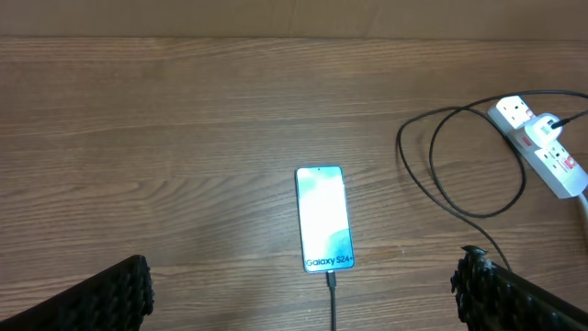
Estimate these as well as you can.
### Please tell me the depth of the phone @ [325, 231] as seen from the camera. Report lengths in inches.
about 17.7 inches

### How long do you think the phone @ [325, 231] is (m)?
about 0.156 metres

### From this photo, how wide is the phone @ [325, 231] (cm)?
about 7.4 centimetres

